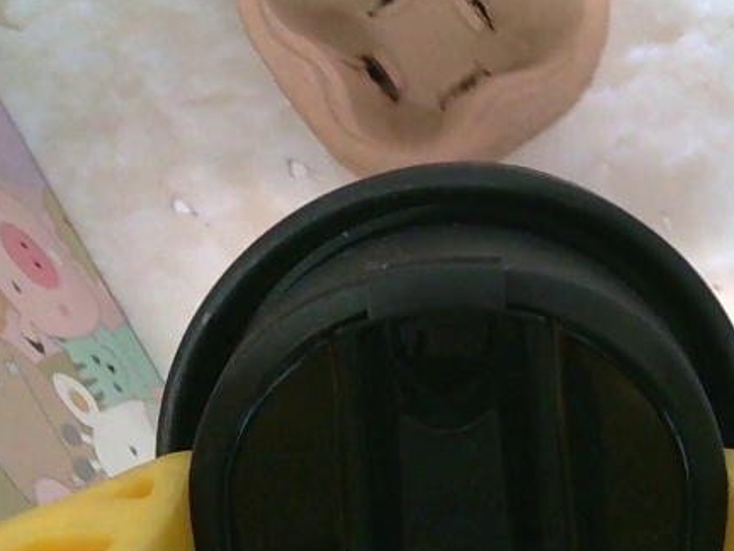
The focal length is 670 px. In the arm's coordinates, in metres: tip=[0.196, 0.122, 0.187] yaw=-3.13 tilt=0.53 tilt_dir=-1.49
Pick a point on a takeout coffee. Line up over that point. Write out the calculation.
Takeout coffee: pixel (454, 439)
Where the gripper would land: (458, 494)
Error right in the image ≈ -0.001 m
Error up in the image ≈ 0.010 m
Image right, in the arm's axes = (cos(yaw), sin(yaw)) = (cos(-3.13), sin(-3.13)) = (-1.000, -0.012)
Image up, in the arm's axes = (-sin(yaw), cos(yaw)) = (0.012, -1.000)
Move = error right × image right + error up × image up = -0.001 × (-1.000, -0.012) + 0.010 × (0.012, -1.000) = (0.001, -0.010) m
Target = tip + move = (0.196, 0.122) + (0.001, -0.010) = (0.197, 0.112) m
Length of the move = √(0.001² + (-0.010)²) = 0.010 m
Lined up before the move (within 0.02 m)? 0.010 < 0.02, so yes
